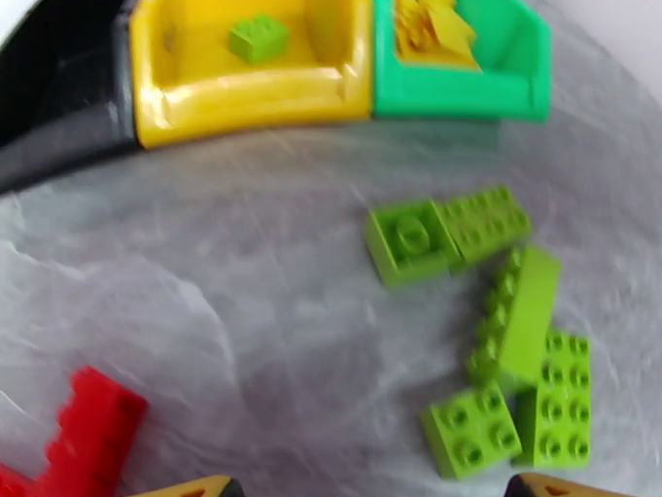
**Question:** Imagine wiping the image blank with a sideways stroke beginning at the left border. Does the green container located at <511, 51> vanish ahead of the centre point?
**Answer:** no

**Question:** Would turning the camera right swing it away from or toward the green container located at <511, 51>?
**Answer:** toward

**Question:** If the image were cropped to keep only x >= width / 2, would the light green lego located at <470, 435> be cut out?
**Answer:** no

